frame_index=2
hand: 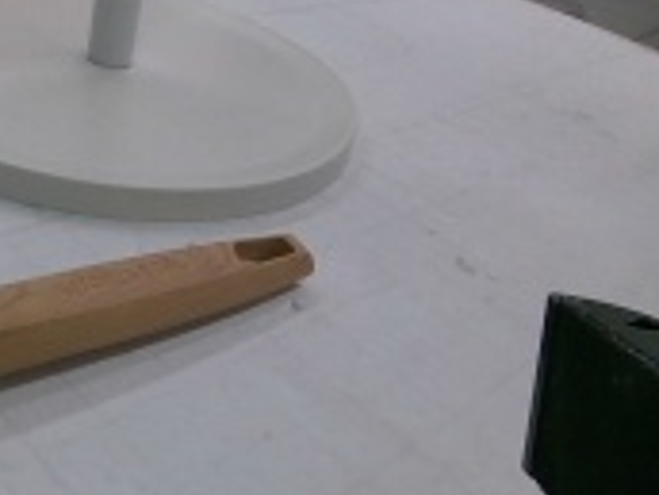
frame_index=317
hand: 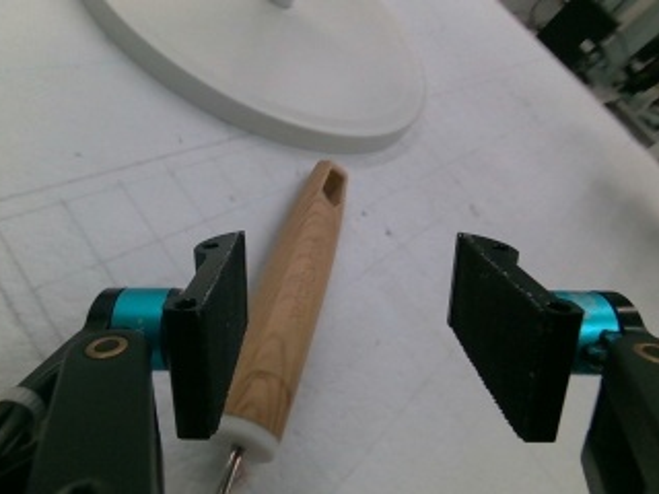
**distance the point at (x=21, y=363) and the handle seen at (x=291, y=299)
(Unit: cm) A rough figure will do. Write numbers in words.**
seven centimetres

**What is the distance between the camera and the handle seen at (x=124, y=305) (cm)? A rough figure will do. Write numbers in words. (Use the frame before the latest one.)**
twenty-one centimetres

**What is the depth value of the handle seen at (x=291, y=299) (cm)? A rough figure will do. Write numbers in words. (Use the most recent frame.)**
fourteen centimetres

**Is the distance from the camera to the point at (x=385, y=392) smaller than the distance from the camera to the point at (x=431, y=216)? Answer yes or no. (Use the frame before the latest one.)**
yes

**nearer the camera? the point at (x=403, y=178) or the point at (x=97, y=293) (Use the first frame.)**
the point at (x=97, y=293)

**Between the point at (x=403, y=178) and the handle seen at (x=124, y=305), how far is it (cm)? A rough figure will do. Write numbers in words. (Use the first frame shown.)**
seventeen centimetres

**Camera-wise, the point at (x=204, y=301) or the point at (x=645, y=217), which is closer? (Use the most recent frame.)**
the point at (x=204, y=301)

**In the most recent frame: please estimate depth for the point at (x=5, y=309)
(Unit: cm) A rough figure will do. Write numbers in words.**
eleven centimetres

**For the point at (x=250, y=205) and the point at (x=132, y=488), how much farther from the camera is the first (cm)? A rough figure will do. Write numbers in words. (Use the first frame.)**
eleven centimetres

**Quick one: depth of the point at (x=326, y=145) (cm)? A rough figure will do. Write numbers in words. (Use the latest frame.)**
twenty-one centimetres

